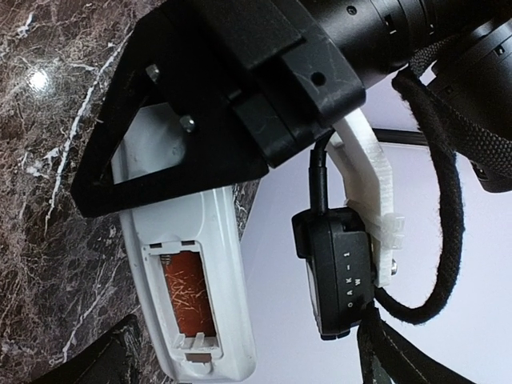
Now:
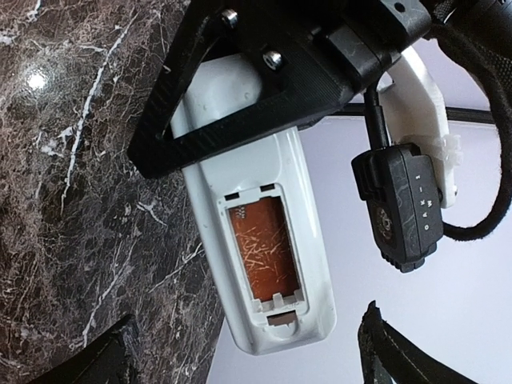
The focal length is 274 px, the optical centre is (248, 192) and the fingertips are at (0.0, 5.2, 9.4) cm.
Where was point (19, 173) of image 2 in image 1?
[4, 193]
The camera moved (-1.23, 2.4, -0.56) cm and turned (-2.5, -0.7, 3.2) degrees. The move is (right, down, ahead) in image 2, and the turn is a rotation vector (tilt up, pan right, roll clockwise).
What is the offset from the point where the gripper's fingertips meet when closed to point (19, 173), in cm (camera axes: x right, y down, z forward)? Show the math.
Same point in image 1: (4, 193)
Lens distortion: too large to triangulate
Estimated depth ~ 19.8 cm
Right of the camera ~ -21.9 cm
Down from the camera ~ -1.8 cm
Offset = (right, down, depth) - fingertips = (-21.9, -1.8, 19.8) - (0.0, 5.2, 9.4) = (-21.9, -7.0, 10.4) cm
Would closing now pinch that exact spot? no
